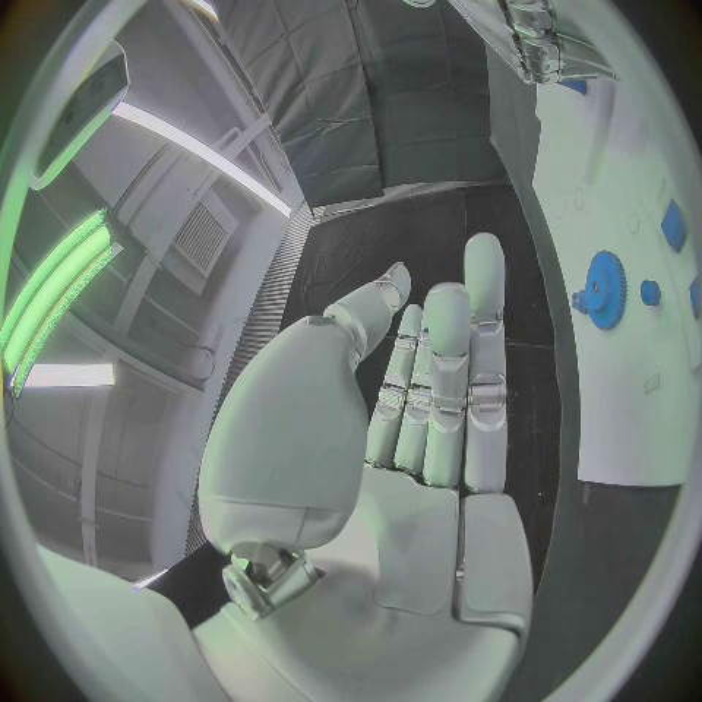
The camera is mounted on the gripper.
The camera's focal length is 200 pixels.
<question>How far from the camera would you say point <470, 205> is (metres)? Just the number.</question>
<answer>0.828</answer>
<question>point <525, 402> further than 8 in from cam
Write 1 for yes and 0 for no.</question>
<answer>1</answer>
